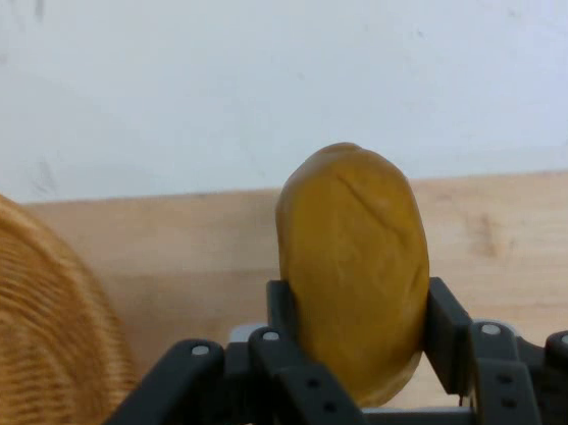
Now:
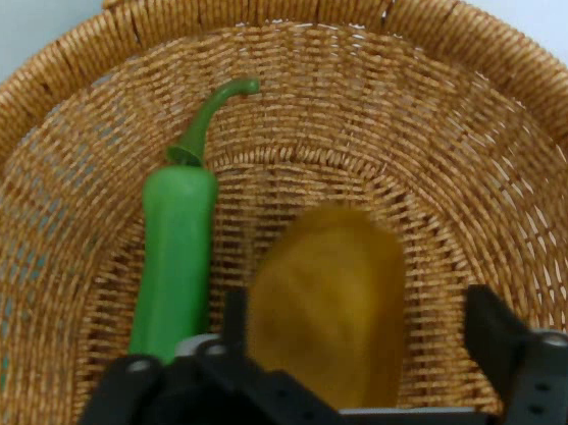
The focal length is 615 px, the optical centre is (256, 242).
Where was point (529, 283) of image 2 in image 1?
[101, 394]
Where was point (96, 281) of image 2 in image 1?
out of view
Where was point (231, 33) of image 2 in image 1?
out of view
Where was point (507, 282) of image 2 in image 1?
[91, 394]
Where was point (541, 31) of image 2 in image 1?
[149, 160]
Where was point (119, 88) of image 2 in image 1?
out of view
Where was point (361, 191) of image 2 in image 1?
out of view
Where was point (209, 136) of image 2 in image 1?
out of view
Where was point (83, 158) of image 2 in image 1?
out of view
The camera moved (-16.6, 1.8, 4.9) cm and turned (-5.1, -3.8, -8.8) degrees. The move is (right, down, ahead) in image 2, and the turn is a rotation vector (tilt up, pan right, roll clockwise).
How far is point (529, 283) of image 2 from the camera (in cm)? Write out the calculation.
Match in image 1: (101, 394)
Lens distortion: small
Without the rotation = (101, 394) rotated by (5.1, 3.8, 8.8) degrees = (129, 314)
Parallax in x = 129 − 529 = -400 px
Pixels from centre = 129 − 256 = -127 px
Depth = (focal length × move right − pixels from centre × move ahead) / parallax = (615 × (-16.6) − (-127) × 4.9) / (-400) = (-10209 − (-622.3)) / (-400) = -9586.7 / (-400) = 24.0 cm
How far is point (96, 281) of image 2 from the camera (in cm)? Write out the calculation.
Match in image 1: out of view, so can't triangulate
Estimated depth ≈ 27.8 cm
